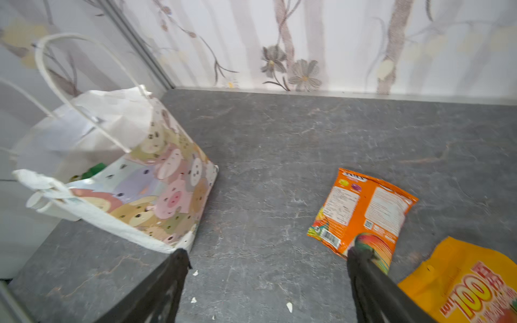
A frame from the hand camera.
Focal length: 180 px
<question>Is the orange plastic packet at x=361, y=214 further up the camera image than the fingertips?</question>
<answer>Yes.</answer>
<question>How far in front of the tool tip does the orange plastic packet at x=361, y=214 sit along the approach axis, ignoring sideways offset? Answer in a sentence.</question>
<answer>The forward distance from the fingertips along the tool axis to the orange plastic packet at x=361, y=214 is 17.8 centimetres.</answer>
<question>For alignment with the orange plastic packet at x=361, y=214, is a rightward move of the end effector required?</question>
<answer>yes</answer>
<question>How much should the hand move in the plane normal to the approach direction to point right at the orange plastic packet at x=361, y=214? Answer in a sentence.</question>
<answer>Aligning the claw with the orange plastic packet at x=361, y=214 in the gripper frame takes 17.1 centimetres right and 14.3 centimetres down.</answer>
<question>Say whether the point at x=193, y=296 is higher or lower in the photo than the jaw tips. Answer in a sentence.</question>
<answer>The point at x=193, y=296 is lower in the photo.</answer>
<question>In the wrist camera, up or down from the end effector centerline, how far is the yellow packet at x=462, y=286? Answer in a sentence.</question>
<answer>Viewed through the wrist-mounted camera, the yellow packet at x=462, y=286 is displaced vertically from the gripper's boresight by 15.4 centimetres down.</answer>
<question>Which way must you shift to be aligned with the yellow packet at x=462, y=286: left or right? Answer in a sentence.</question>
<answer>The lateral correction needed for the yellow packet at x=462, y=286 is to the right.</answer>
